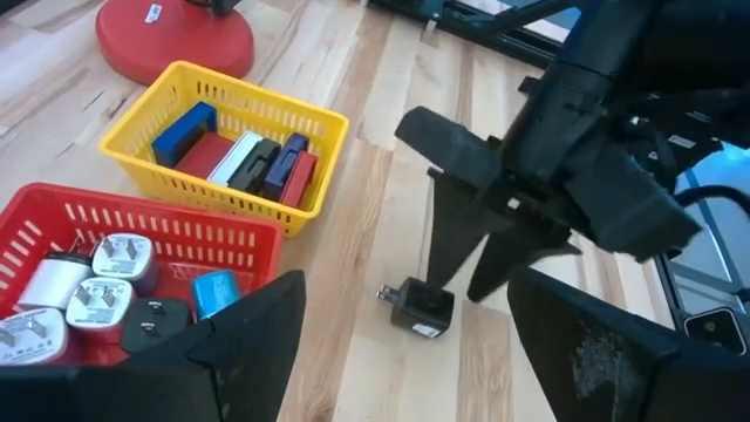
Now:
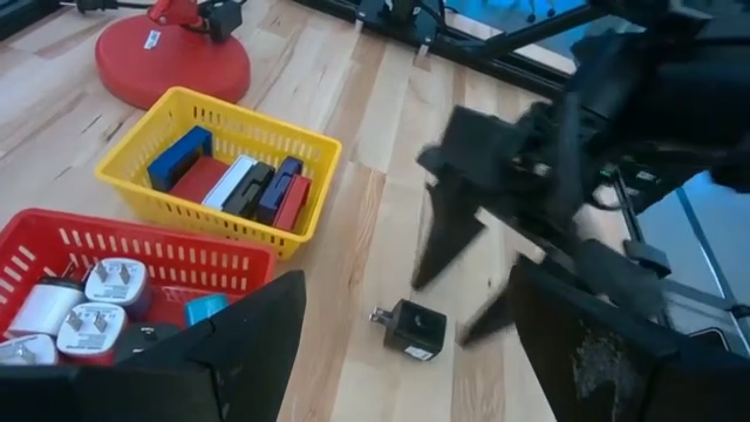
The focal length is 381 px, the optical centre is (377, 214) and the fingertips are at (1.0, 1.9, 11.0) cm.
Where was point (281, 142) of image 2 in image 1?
[287, 118]
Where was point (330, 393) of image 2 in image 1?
[338, 369]
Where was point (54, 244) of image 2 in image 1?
[60, 219]
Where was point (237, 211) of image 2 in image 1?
[243, 187]
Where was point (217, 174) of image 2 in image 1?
[222, 150]
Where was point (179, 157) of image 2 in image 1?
[184, 133]
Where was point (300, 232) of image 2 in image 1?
[307, 209]
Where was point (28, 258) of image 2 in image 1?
[35, 233]
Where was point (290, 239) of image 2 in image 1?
[296, 216]
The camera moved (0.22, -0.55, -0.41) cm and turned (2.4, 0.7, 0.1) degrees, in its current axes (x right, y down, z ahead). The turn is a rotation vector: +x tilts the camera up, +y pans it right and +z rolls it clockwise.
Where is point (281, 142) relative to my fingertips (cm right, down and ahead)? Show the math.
Same point in image 1: (287, 118)
Lens distortion: small
With the camera's turn undone = (287, 118) rotated by (-2.4, -0.7, -0.1) degrees = (283, 135)
Disparity in y = 135 - 142 = -7 px, too small to triangulate
Depth ~ 34.0 cm
Right of the camera = (x - centre x) * depth / focal length = (281 - 377) * 34.0 / 381 = -8.6 cm
Down from the camera = (y - centre y) * depth / focal length = (142 - 214) * 34.0 / 381 = -6.4 cm
From the fingertips = (right, down, depth) - fingertips = (-8.6, -6.4, 34.0) - (1.0, 1.9, 11.0) = (-9.6, -8.3, 23.0) cm
Would closing now pinch that exact spot? no
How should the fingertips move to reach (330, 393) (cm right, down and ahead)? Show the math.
Same point in image 1: (338, 369)
Lens distortion: small
With the camera's turn undone = (338, 369) rotated by (-2.4, -0.7, -0.1) degrees = (333, 388)
Disparity in y = 388 - 393 = -5 px, too small to triangulate
Depth ~ 26.7 cm
Right of the camera = (x - centre x) * depth / focal length = (330 - 377) * 26.7 / 381 = -3.3 cm
Down from the camera = (y - centre y) * depth / focal length = (393 - 214) * 26.7 / 381 = 12.5 cm
From the fingertips = (right, down, depth) - fingertips = (-3.3, 12.5, 26.7) - (1.0, 1.9, 11.0) = (-4.3, 10.6, 15.7) cm
Would closing now pinch that exact spot? no
